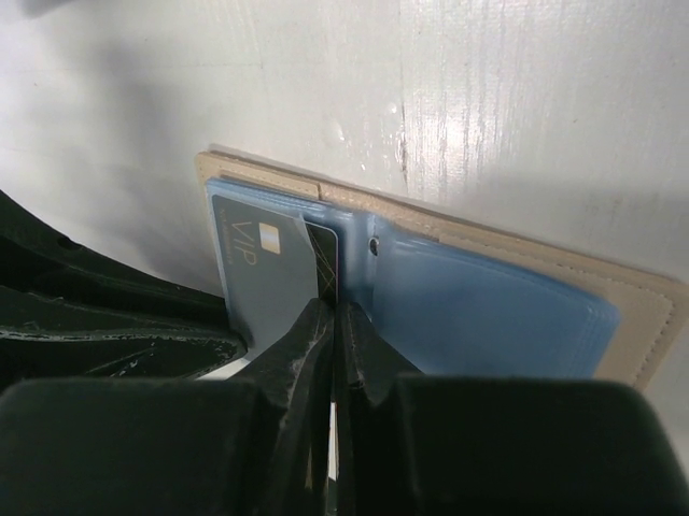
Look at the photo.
Is the gap between the fingertips and the dark VIP card at 278,260 smaller than 0.062 meters? Reply YES or NO.
YES.
Lateral shift needed to align the end effector with the card holder at 463,312 in meters?
Right 0.038 meters.
How far does the camera sit from the card holder at 463,312 in meters?
About 0.123 meters.
